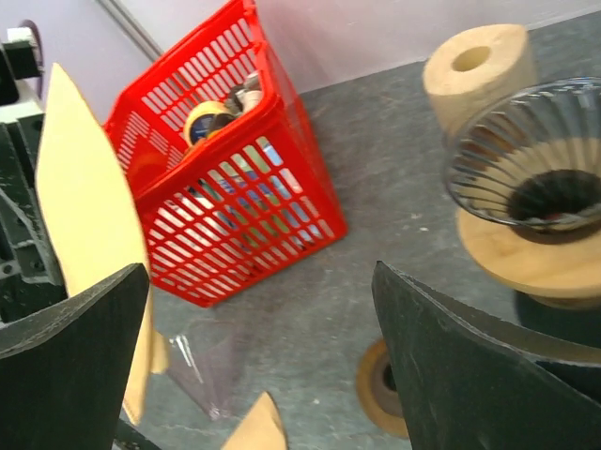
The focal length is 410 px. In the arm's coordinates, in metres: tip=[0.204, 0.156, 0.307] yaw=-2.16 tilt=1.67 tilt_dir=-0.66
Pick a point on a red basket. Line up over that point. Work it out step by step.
Red basket: at (239, 206)
Where the gripper would land: below the picture
Gap right in the picture ≈ -0.131 m
Gap up in the picture ≈ 0.258 m
Picture right, in the arm's axes = (cos(yaw), sin(yaw)) = (cos(-2.16), sin(-2.16)) = (-0.556, -0.831)
Picture up, in the arm's axes = (-sin(yaw), cos(yaw)) = (0.831, -0.556)
Move = gap right × picture right + gap up × picture up = -0.131 × (-0.556, -0.831) + 0.258 × (0.831, -0.556) = (0.287, -0.035) m
New position = tip + move = (0.204, 0.156) + (0.287, -0.035) = (0.491, 0.121) m
Length of the move = √(0.287² + (-0.035)²) = 0.289 m
Lined up before the move (within 0.02 m)? 0.289 ≥ 0.02, so no
